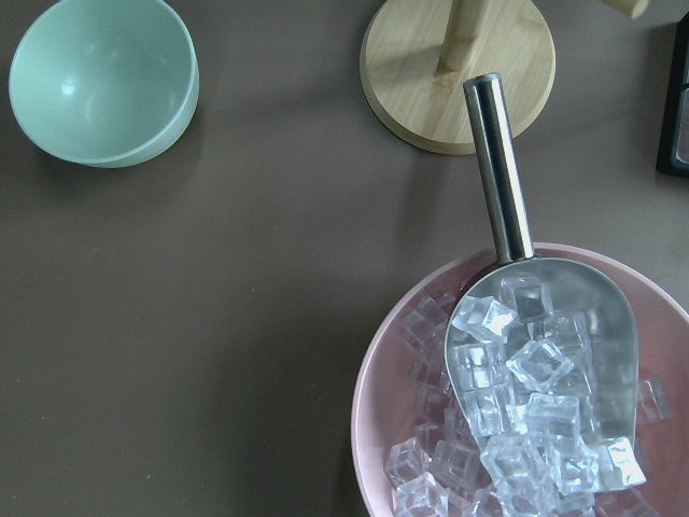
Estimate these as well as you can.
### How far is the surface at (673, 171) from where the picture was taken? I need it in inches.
Approximately 14.4 inches.

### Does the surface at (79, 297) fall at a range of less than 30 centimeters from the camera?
no

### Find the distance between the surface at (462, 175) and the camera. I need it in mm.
382 millimeters, roughly.

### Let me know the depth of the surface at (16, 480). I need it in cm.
36.3 centimeters or so.

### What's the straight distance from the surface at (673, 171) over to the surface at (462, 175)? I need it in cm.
Around 15.3 centimeters, point to point.

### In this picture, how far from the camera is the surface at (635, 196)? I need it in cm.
37.2 centimeters.

